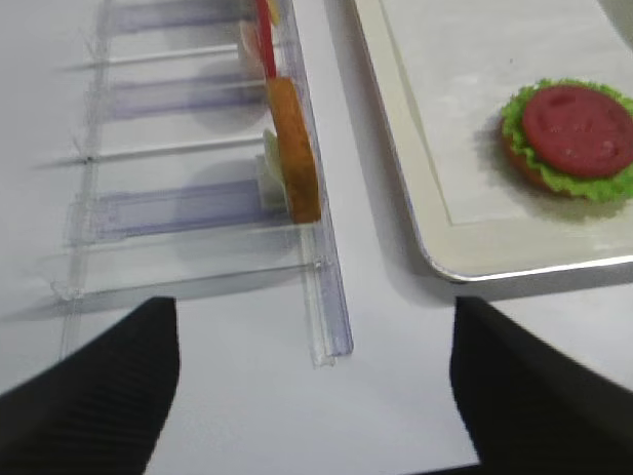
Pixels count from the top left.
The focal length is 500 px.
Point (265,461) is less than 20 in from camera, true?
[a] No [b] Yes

b

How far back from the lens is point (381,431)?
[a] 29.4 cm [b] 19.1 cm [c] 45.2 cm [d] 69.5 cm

a

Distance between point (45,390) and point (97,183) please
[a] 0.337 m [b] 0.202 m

a

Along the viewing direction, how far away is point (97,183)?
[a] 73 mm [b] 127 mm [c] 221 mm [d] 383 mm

d

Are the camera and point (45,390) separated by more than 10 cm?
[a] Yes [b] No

b

